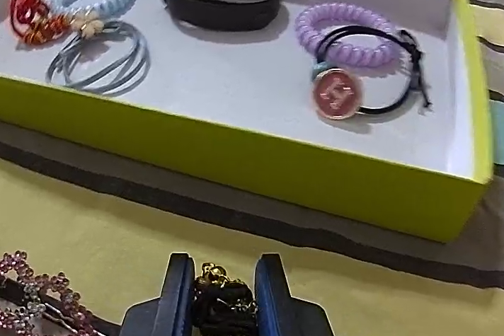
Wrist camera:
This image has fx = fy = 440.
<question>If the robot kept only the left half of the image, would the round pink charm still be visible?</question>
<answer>no</answer>
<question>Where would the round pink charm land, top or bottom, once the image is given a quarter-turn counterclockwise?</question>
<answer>top</answer>
